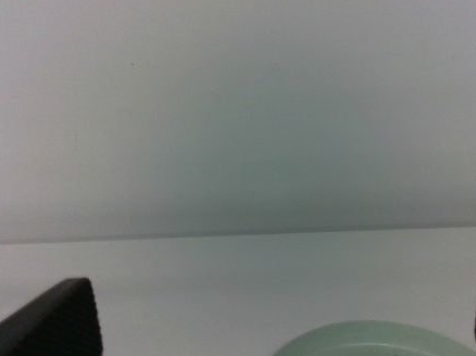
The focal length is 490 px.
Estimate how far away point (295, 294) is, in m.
0.493
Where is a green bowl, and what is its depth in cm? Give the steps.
Location: (375, 354)
Opposite edges: (277, 350), (473, 350)
Size in pixels = 473 - 277 = 196 px
Physical size ≈ 15.8 cm
Distance from the camera = focal length × physical size / size in pixels = 490 × 15.8 / 196 = 39.5 cm
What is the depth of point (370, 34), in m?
0.594
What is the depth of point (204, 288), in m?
0.508
